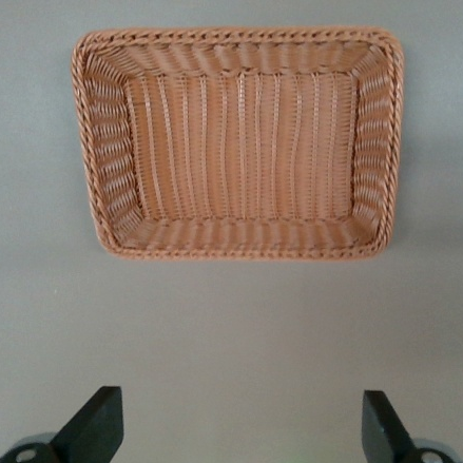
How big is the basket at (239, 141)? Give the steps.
True span ≈ 34.3 cm
Opposite edges: (81, 143), (399, 143)
Span in pixels = 399 - 81 = 318 px
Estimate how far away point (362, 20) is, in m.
0.451
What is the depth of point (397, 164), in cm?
44.2
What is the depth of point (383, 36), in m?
0.403
